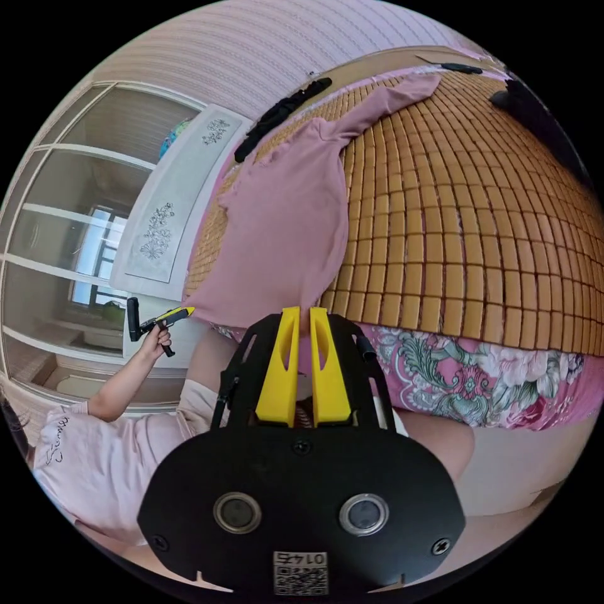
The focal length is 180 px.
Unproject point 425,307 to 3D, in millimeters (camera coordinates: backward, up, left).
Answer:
(-168, 1, -138)

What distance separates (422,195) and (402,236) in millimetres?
71

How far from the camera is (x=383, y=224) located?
21.6 centimetres

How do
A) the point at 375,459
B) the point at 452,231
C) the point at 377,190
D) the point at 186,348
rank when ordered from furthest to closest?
the point at 186,348 → the point at 377,190 → the point at 452,231 → the point at 375,459

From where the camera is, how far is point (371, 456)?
39mm

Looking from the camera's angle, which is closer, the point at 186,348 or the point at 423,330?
the point at 423,330

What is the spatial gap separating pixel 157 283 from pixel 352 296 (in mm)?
1320

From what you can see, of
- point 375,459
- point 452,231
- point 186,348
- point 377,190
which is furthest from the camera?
point 186,348

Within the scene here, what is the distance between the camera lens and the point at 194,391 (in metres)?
0.421

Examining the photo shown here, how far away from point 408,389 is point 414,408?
3.0 centimetres

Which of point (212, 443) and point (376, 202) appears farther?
point (376, 202)

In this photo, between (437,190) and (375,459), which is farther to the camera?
(437,190)

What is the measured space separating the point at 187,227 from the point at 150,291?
0.533 metres

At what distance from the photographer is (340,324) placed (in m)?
0.101

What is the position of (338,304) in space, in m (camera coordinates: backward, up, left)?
(-0.244, 0.004, -0.052)

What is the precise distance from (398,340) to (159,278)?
4.552 feet

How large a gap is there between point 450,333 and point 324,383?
0.539 ft

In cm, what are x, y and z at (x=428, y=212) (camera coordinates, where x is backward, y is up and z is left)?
(-17.2, 12.2, -16.4)

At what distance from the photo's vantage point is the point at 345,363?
0.078 meters

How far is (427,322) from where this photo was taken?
0.537ft

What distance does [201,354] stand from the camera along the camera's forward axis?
51.5 centimetres

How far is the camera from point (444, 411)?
14.1 cm

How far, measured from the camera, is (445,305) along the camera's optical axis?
0.153 meters
